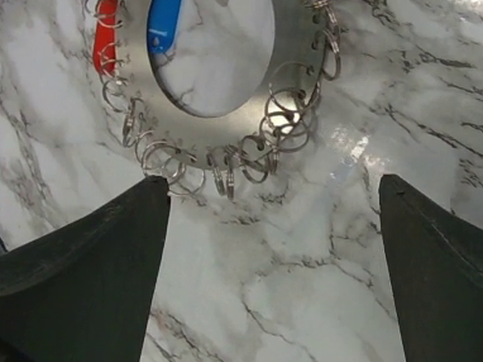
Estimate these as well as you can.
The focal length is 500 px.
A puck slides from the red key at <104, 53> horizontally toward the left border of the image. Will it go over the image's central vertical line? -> no
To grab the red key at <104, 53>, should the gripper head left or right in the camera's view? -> left
